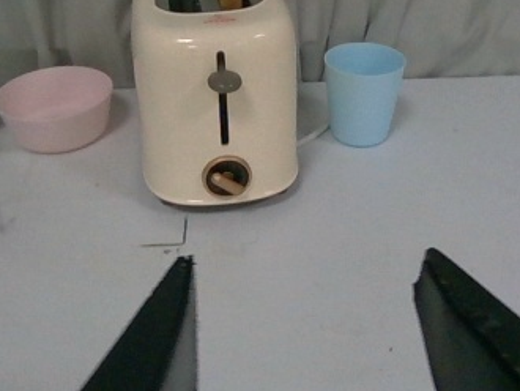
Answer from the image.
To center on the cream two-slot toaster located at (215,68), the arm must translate left.
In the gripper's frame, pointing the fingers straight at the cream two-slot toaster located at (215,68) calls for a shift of 1.9 centimetres to the left and 12.6 centimetres down.
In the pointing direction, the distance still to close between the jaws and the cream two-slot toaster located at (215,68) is 34.4 centimetres.
